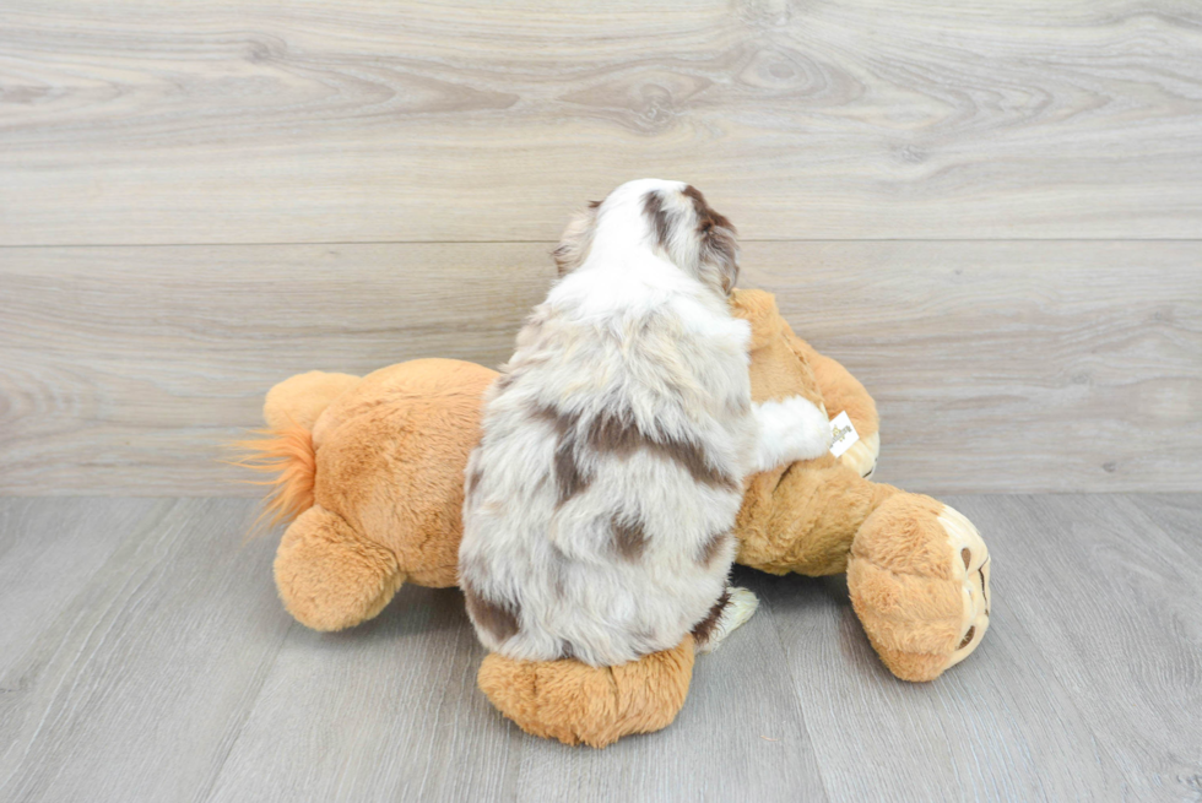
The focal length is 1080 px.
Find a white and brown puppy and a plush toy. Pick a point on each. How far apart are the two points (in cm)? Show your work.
White and brown puppy: pixel (624, 444), depth ≈ 58.3 cm
Plush toy: pixel (783, 524), depth ≈ 70.4 cm
Offset in the image plane ≈ 12.0 cm
Depth offset = 70.4 - 58.3 = 12.1 cm
Straight-line distance = √(offset in the image plane² + depth offset²) = √(12.0² + 12.1²) = 17.0 cm
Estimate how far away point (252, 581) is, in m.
0.783
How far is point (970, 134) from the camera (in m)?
0.787
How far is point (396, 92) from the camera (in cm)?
76.9
